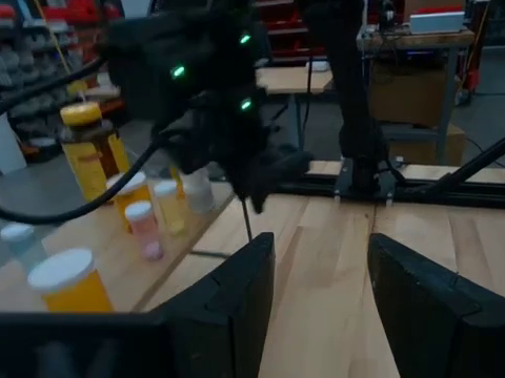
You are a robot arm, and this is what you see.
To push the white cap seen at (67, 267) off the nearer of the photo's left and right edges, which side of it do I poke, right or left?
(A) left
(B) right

B

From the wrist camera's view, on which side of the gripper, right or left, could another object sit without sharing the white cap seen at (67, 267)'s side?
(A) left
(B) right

B

